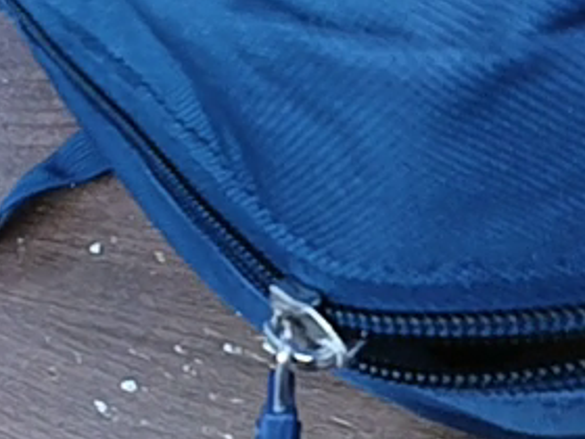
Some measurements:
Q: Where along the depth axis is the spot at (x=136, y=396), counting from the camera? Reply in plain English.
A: The spot at (x=136, y=396) is at a depth of 17.5cm.
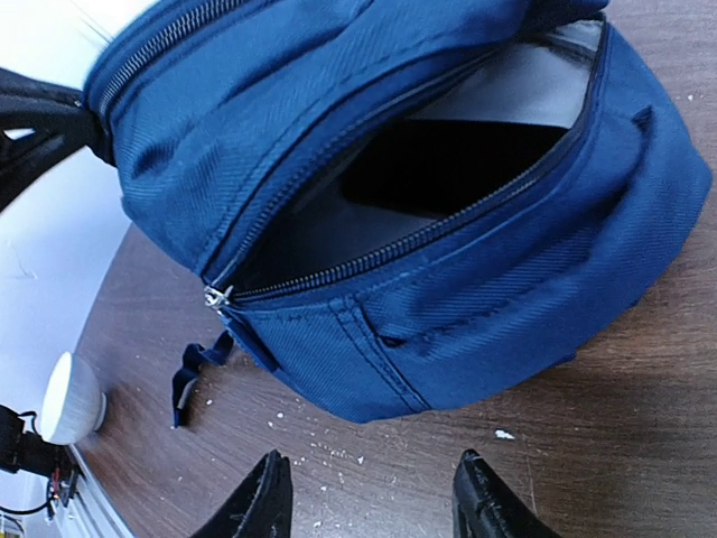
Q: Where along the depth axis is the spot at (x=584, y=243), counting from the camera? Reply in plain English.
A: The spot at (x=584, y=243) is at a depth of 9.2cm.
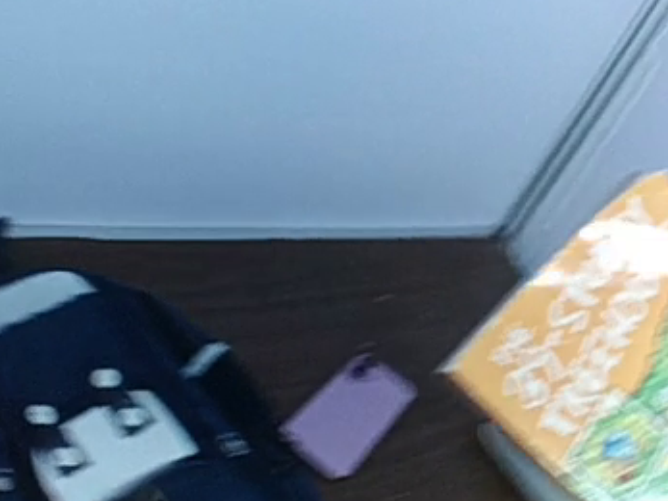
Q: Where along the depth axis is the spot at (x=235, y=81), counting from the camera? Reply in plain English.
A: The spot at (x=235, y=81) is at a depth of 61.9cm.
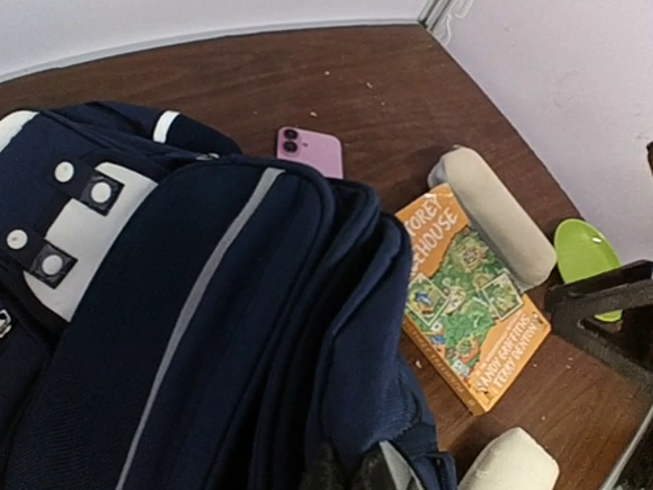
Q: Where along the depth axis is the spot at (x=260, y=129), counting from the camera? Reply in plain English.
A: The spot at (x=260, y=129) is at a depth of 45.6cm.
